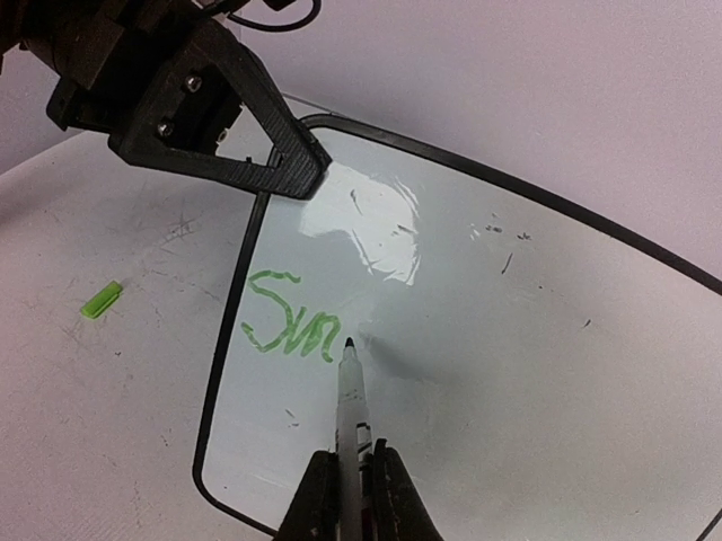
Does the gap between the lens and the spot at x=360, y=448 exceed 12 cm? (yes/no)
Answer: No.
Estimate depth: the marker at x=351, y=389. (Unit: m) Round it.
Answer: 0.11 m.
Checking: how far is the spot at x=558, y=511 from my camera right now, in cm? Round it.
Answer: 14 cm.
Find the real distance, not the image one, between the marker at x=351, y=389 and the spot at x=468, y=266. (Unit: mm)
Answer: 60 mm.
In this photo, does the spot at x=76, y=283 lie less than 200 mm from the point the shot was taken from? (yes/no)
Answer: No.
